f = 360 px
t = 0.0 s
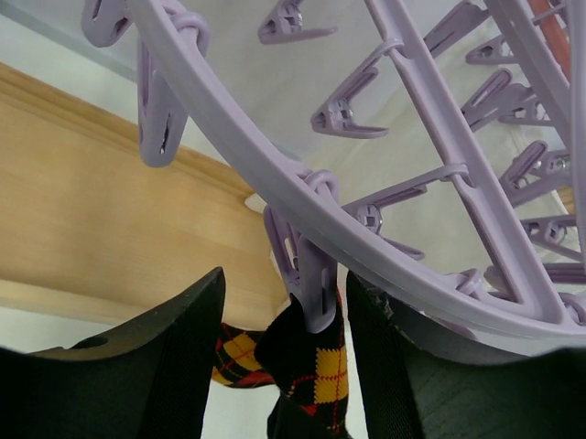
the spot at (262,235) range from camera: 22.6 inches
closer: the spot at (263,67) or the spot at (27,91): the spot at (27,91)
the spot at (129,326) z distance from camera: 3.4 inches
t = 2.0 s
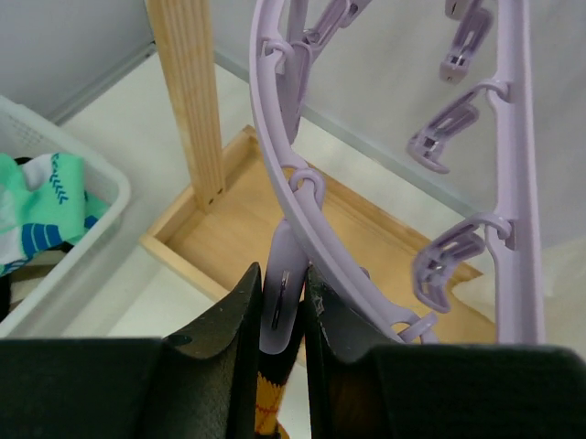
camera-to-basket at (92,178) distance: 17.6 inches
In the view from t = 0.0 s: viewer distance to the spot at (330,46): 19.4 inches
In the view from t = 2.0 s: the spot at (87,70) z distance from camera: 25.0 inches
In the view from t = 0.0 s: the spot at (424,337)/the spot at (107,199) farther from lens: the spot at (107,199)
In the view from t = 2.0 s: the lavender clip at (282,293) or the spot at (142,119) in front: the lavender clip at (282,293)
